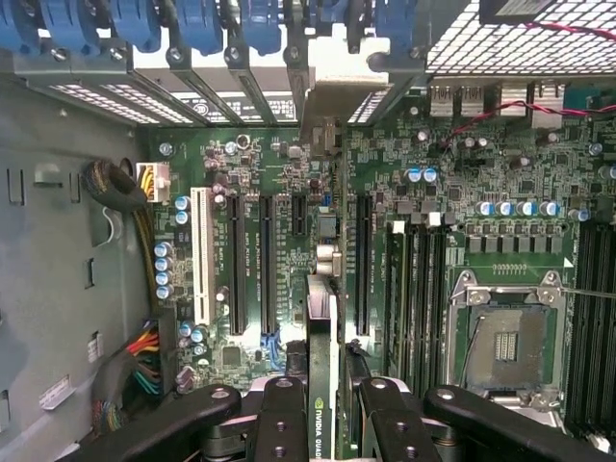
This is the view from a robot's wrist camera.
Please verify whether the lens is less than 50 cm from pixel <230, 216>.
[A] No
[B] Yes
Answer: [B]
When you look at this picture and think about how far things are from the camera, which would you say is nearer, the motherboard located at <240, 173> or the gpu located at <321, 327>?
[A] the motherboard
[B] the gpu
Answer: [B]
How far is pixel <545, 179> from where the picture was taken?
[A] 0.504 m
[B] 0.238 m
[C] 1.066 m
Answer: [B]
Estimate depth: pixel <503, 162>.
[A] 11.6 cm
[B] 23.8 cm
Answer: [B]
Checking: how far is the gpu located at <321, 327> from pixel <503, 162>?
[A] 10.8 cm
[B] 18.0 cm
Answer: [B]
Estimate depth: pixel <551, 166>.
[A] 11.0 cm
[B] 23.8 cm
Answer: [B]
